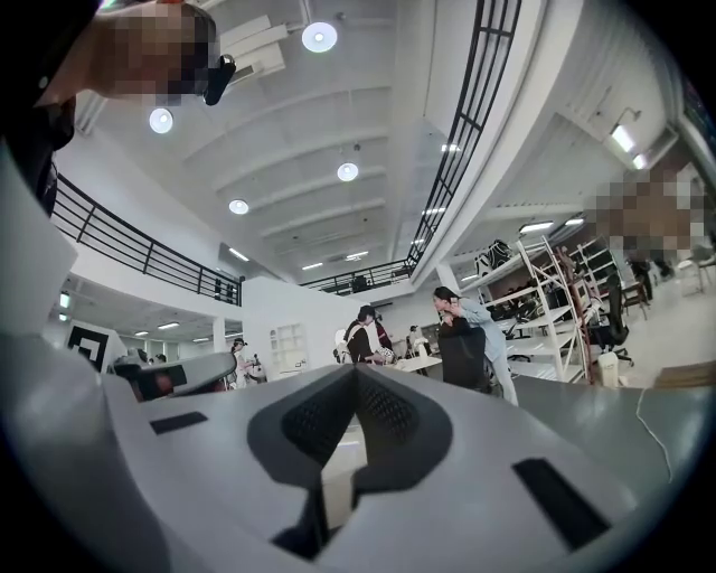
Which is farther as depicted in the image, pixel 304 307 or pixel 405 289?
pixel 405 289

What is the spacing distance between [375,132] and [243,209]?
410.5 centimetres

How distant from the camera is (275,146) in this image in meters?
3.415

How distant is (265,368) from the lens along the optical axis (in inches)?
146.81

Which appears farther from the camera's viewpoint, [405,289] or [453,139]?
[405,289]

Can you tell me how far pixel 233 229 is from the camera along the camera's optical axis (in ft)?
16.279

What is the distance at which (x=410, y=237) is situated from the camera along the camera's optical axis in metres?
8.071

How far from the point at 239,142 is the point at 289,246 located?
16.100 feet

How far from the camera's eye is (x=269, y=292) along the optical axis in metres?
4.525

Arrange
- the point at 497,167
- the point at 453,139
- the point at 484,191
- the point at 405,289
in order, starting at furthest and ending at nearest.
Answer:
the point at 405,289, the point at 453,139, the point at 484,191, the point at 497,167

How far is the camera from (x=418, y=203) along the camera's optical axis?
237.17 inches

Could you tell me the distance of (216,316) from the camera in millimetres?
3444

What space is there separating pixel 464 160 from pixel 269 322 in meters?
5.660

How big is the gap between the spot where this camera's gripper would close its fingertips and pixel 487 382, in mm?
1459

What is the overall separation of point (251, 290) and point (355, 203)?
471.5 cm

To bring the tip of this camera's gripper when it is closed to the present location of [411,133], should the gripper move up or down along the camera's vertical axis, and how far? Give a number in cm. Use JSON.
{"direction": "up", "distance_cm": 339.9}

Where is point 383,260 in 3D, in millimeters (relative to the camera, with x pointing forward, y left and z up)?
(9259, -1318, 1237)

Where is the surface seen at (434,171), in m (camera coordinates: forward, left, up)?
(4.697, -2.473, 3.645)

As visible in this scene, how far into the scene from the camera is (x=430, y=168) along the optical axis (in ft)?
15.109

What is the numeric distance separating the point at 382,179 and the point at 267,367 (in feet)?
21.924

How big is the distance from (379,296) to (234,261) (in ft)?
21.856

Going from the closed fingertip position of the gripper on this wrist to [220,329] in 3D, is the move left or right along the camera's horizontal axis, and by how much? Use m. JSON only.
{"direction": "left", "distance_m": 3.553}

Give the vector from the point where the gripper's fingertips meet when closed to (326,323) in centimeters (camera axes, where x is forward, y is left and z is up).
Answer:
(412.8, 85.6, -102.4)

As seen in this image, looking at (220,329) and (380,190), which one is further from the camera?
(380,190)

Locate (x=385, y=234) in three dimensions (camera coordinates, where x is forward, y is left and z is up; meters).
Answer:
(8.094, -1.281, 2.372)

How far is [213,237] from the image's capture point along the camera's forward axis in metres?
4.207

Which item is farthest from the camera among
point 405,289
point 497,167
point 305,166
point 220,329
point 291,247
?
point 291,247
